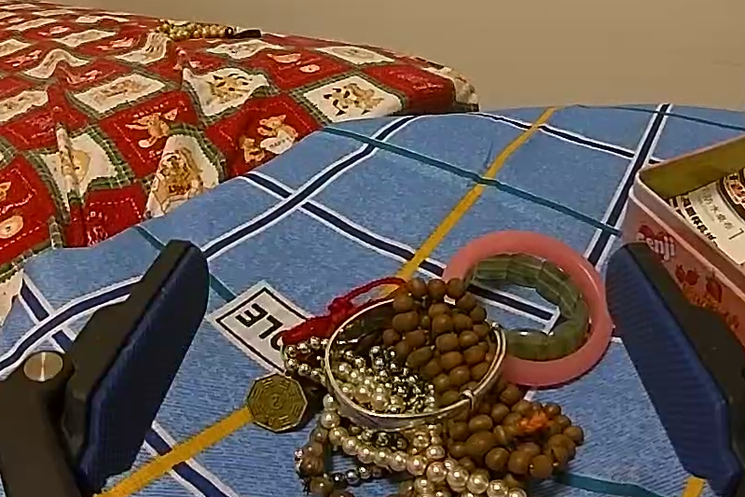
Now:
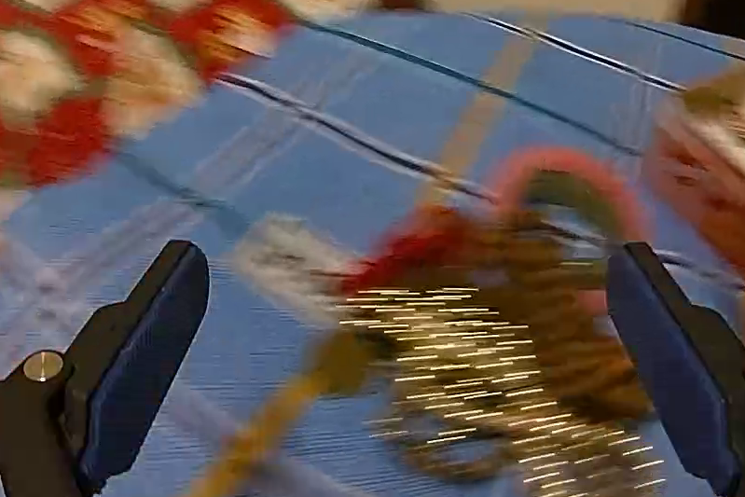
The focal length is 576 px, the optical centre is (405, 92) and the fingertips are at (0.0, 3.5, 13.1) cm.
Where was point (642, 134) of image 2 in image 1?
[621, 213]
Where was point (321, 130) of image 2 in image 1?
[310, 214]
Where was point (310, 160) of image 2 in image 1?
[294, 239]
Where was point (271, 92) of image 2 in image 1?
[272, 183]
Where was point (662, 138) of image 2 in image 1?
[638, 215]
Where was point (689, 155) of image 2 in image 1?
[660, 230]
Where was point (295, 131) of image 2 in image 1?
[286, 215]
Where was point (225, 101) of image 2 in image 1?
[232, 189]
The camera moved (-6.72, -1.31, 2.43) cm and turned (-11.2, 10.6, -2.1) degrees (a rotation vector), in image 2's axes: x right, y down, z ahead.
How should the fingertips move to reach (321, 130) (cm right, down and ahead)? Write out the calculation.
Match in image 1: (310, 214)
Lens distortion: small
Corrected for the turn = (310, 214) rotated by (11.2, -10.6, 2.1) degrees = (196, 97)
Parallax in x = 196 − 321 = -125 px
Pixels from centre = 196 − 405 = -209 px
Depth = (focal length × move right − pixels from centre × move ahead) / parallax = (576 × (-6.72) − (-209) × 2.43) / (-125) = (-3870.72 − (-507.87)) / (-125) = -3362.85 / (-125) = 26.9 cm
Right of the camera = (x − centre x) × depth / focal length = (321 − 405) × 26.9 / 576 = -3.9 cm
Down from the camera = (y − centre y) × depth / focal length = (130 − 92) × 26.9 / 576 = 1.8 cm
From the fingertips = (right, down, depth) − fingertips = (-3.9, 1.8, 26.9) − (0.0, 3.5, 13.1) = (-3.9, -1.7, 13.8) cm
Between the fingers? no
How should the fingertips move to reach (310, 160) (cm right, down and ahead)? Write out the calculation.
Match in image 1: (294, 239)
Lens distortion: small
Corrected for the turn = (294, 239) rotated by (11.2, -10.6, 2.1) degrees = (179, 122)
Parallax in x = 179 − 310 = -131 px
Pixels from centre = 179 − 405 = -226 px
Depth = (focal length × move right − pixels from centre × move ahead) / parallax = (576 × (-6.72) − (-226) × 2.43) / (-131) = (-3870.72 − (-549.18)) / (-131) = -3321.54 / (-131) = 25.4 cm
Right of the camera = (x − centre x) × depth / focal length = (310 − 405) × 25.4 / 576 = -4.2 cm
Down from the camera = (y − centre y) × depth / focal length = (160 − 92) × 25.4 / 576 = 3.0 cm
From the fingertips = (right, down, depth) − fingertips = (-4.2, 3.0, 25.4) − (0.0, 3.5, 13.1) = (-4.2, -0.5, 12.3) cm
Between the fingers? no
